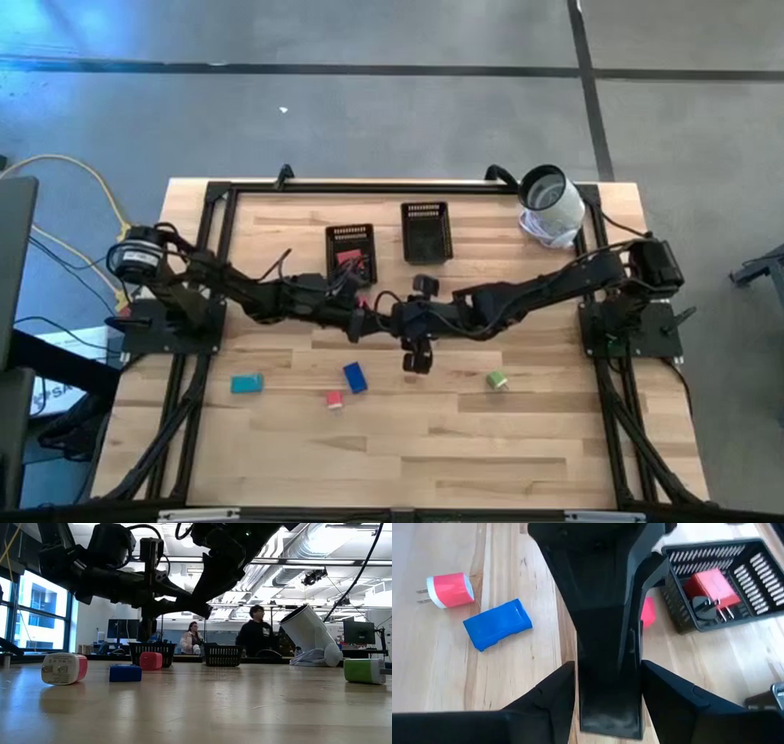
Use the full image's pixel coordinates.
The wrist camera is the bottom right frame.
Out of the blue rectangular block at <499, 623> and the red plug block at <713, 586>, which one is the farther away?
The red plug block
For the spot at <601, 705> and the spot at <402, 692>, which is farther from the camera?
The spot at <402, 692>
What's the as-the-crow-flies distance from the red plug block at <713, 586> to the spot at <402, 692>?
14.5 inches
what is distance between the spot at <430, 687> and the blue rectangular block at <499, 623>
3.6 inches
